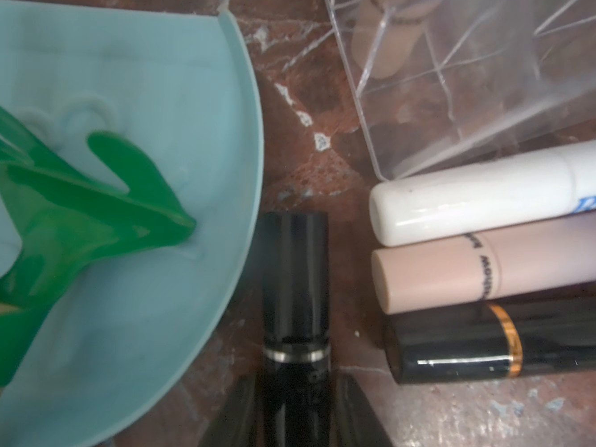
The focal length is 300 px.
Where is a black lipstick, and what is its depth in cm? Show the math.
Position in the image: (283, 254)
Endpoints: (264, 351), (329, 350)
Size in pixels = sqrt((329 - 264)^2 + (351 - 350)^2) = 65 px
True size ≈ 1.9 cm
Distance = focal length * true size / size in pixels = 300 * 1.9 / 65 = 8.8 cm
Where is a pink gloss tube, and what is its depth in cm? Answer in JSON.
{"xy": [526, 258], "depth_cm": 8.2}
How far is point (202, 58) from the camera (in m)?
0.101
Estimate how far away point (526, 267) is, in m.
0.082
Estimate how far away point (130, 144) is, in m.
0.102
